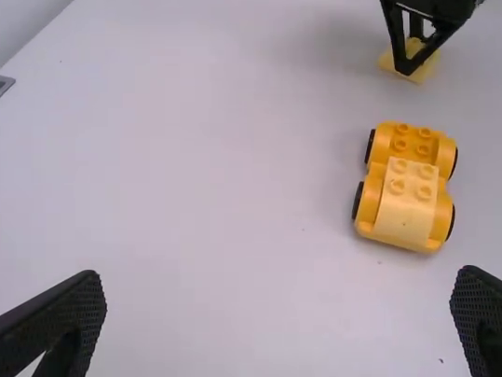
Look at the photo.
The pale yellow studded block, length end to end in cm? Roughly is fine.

5 centimeters

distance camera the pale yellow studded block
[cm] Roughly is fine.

22 centimeters

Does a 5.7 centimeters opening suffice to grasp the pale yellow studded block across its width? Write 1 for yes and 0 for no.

1

